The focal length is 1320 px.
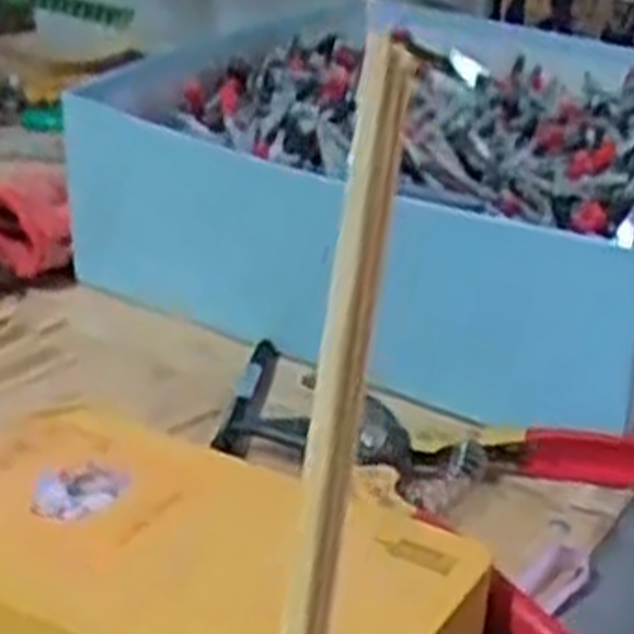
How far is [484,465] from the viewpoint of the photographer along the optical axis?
0.525 m

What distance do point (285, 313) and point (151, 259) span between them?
0.243ft

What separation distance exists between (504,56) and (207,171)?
9.20 inches

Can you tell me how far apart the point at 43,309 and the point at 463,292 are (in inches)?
8.24

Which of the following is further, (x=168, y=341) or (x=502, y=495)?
(x=168, y=341)

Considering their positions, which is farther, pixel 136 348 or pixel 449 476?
pixel 136 348

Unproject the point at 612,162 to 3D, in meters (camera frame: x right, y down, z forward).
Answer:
(0.131, -0.068, 0.582)

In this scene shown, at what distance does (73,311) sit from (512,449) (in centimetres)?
23.2

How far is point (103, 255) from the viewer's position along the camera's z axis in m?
0.668

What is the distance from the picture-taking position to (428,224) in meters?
0.547

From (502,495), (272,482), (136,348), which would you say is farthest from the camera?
(136,348)

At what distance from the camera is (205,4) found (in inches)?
39.50

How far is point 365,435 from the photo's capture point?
530 mm

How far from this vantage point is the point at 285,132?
627mm

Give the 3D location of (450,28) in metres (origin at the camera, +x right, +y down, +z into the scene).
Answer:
(0.080, -0.171, 0.795)

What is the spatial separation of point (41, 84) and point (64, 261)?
15.42 inches

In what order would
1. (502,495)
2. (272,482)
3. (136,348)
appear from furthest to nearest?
(136,348), (502,495), (272,482)

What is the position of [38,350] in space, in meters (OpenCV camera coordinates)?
(-0.126, 0.015, 0.610)

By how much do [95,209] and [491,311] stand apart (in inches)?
8.29

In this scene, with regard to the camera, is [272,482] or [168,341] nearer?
[272,482]

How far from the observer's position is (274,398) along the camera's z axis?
0.585 meters

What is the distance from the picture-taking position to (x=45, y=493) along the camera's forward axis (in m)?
0.456

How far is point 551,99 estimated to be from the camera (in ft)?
2.432
